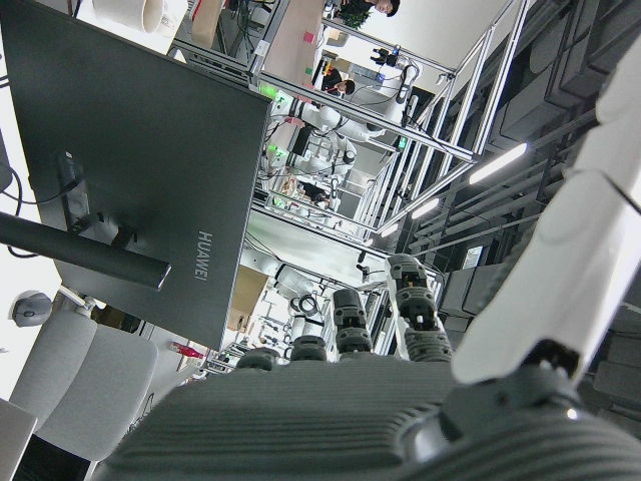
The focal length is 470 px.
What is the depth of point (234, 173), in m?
0.55
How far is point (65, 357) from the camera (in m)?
1.64
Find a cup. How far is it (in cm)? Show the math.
Pixel: (141, 15)
Endpoints: (99, 16), (161, 16)
Size in the image = 161 - 99 = 62 px
Real size ≈ 10.6 cm
Distance = focal length · real size / size in the image = 470 · 10.6 / 62 = 80.4 cm
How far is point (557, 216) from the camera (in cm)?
7.6
